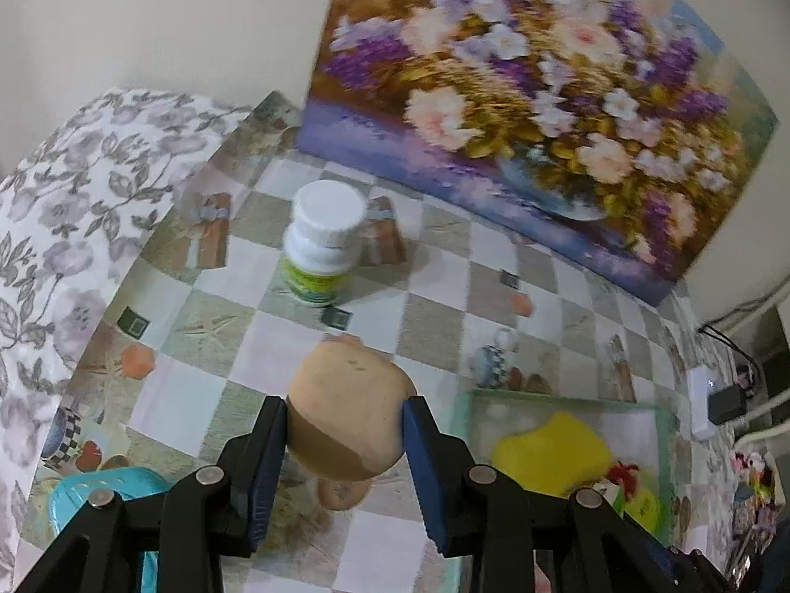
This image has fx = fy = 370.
How wide is the white bottle, for grasping purposes in centimetres?
Approx. 5.7 cm

Let me check the distance from the white bottle @ 320,237 to the flower painting @ 500,62. I need it in centimetres.
Approx. 27.8 cm

Which lies at the greater depth: the white bottle or the flower painting?
The flower painting

